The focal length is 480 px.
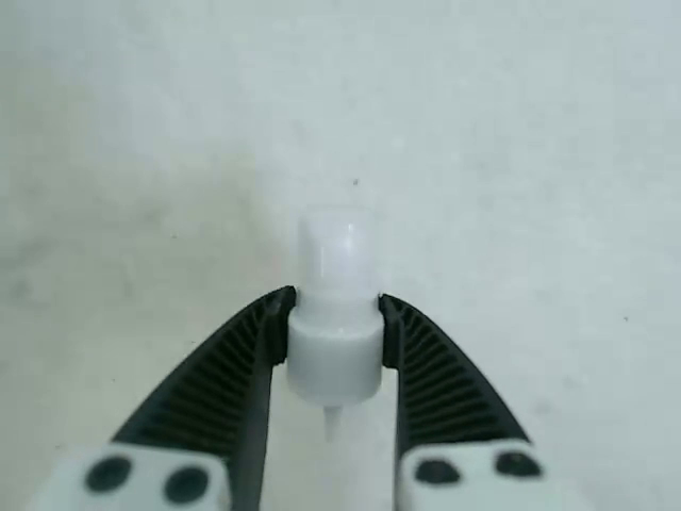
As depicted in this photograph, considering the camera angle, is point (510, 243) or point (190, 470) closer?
point (190, 470)

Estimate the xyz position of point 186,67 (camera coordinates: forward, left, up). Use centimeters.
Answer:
(15.0, 5.1, 5.9)

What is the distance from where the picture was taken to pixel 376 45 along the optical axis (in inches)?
5.86

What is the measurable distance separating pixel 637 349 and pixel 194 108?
174 mm

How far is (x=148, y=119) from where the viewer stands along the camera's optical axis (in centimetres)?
15.4

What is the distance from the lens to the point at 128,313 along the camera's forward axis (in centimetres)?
17.0

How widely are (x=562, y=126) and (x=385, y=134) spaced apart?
0.186ft

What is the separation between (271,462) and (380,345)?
8.6 centimetres

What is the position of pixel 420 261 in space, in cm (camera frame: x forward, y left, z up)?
(16.7, -2.5, -0.2)

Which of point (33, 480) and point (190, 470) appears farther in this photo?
point (33, 480)

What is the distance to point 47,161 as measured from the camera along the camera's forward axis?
15.7cm

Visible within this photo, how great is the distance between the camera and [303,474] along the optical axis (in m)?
0.185

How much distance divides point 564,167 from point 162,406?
13.8 cm

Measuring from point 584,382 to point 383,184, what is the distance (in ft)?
0.344

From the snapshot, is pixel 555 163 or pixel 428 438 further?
pixel 555 163

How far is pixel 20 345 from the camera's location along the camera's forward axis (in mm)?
172

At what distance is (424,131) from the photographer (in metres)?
0.156

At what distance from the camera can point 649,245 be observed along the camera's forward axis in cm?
16.4

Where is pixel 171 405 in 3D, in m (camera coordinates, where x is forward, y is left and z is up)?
(0.090, 0.033, -0.028)

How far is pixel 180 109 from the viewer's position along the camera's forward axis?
0.153 m
